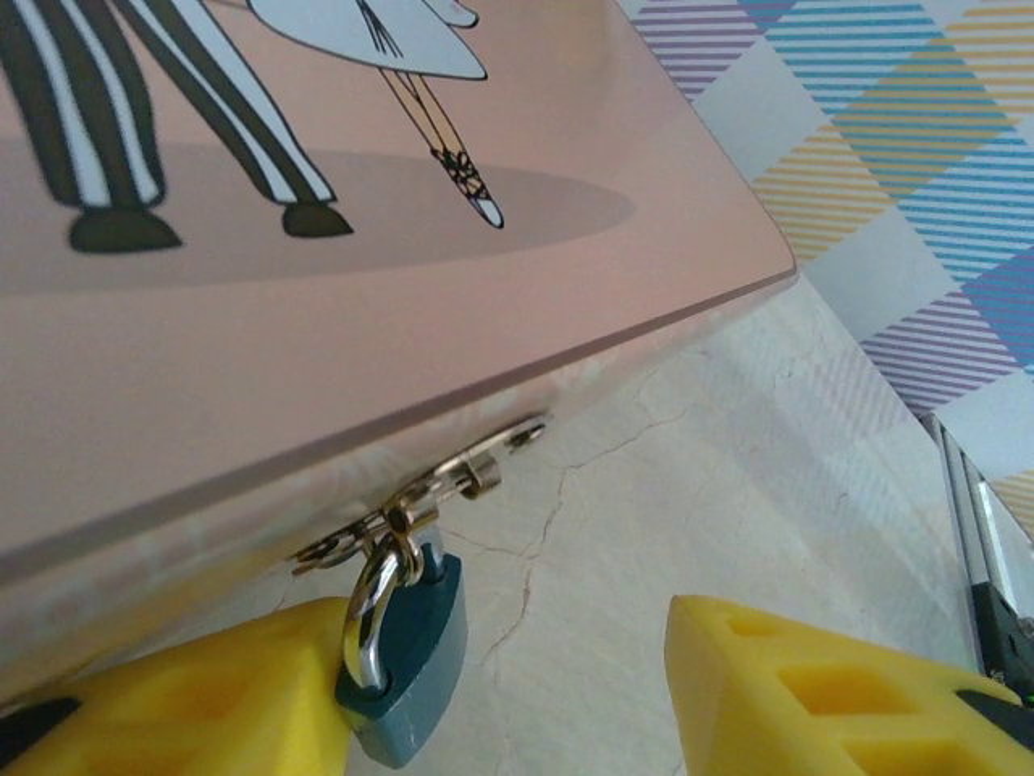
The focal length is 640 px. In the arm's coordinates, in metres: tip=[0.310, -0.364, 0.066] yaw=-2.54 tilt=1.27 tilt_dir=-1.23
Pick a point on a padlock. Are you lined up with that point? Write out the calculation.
Padlock: pixel (404, 647)
Going straight down, the gripper lands at: (358, 702)
Error right in the image ~ -0.019 m (as if seen from straight overhead; perspective puts the point's pixel right of the landing spot)
Error up in the image ~ -0.006 m (as if seen from straight overhead; perspective puts the point's pixel above the landing spot)
Image right, in the arm's axes = (cos(yaw), sin(yaw)) = (cos(-2.54), sin(-2.54)) = (-0.824, -0.566)
Image up, in the arm's axes = (-sin(yaw), cos(yaw)) = (0.566, -0.824)
Move = error right * image right + error up * image up = -0.019 * (-0.824, -0.566) + (-0.006) * (0.566, -0.824) = (0.012, 0.016) m
Target = tip + move = (0.310, -0.364) + (0.012, 0.016) = (0.322, -0.348) m
Length of the move = sqrt(0.012**2 + 0.016**2) = 0.02000 m
Lined up (within 0.02 m)? 0.02000 >= 0.02, so no
